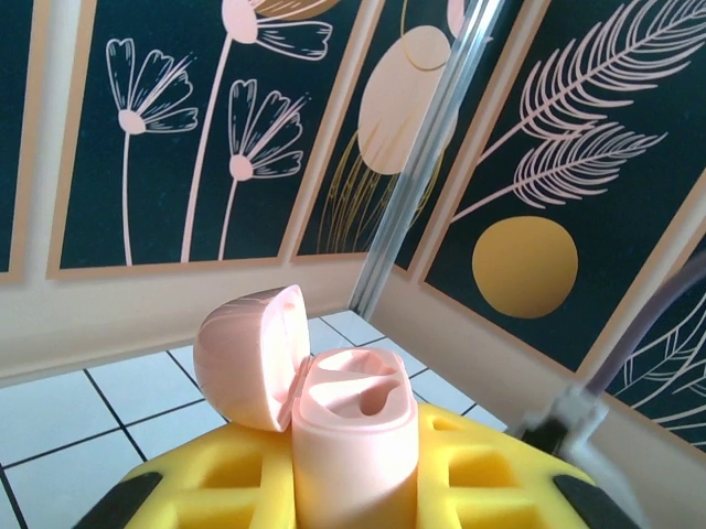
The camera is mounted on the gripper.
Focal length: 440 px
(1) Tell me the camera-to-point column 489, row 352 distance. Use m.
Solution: 0.788m
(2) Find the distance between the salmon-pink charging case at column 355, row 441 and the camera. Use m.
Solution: 0.064m
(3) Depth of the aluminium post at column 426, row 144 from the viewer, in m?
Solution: 0.820m
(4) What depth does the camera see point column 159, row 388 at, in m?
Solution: 0.505m
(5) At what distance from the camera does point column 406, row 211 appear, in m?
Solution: 0.861m
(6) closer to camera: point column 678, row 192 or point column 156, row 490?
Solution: point column 156, row 490
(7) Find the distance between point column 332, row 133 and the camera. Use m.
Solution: 0.650m
